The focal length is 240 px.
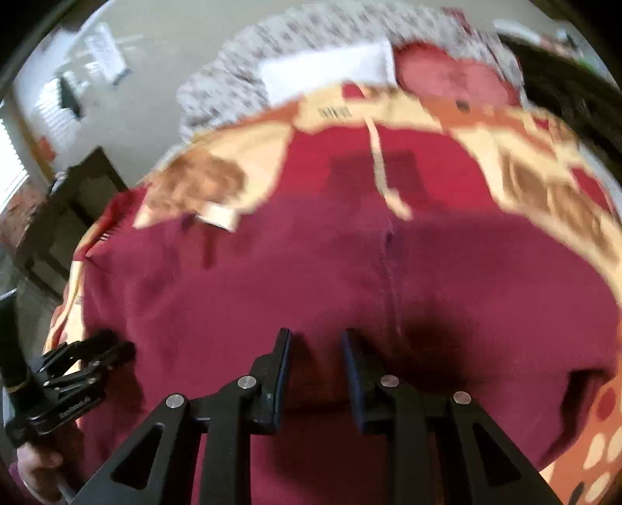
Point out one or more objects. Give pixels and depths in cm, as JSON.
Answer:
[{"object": "garment", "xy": [271, 280], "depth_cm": 15.7}]

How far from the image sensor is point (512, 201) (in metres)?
0.188

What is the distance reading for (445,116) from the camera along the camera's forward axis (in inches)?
11.73

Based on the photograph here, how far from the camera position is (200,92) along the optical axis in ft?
2.004

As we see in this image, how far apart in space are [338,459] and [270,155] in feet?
1.173

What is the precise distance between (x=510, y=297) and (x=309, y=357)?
0.114 metres

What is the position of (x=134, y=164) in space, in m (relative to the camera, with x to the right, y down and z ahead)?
(-1.209, -0.754, 1.163)

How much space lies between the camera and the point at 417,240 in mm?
114

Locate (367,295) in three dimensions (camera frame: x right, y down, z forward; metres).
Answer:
(0.029, 0.010, 0.125)

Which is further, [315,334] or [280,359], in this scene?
[315,334]

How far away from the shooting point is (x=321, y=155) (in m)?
0.300

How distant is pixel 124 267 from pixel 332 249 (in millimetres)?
244

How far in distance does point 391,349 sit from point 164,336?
0.178 metres

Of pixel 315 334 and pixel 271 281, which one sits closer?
pixel 315 334

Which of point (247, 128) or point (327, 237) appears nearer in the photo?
point (327, 237)

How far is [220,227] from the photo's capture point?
0.191 metres

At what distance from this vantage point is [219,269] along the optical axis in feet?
0.588

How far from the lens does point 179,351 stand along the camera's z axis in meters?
0.164
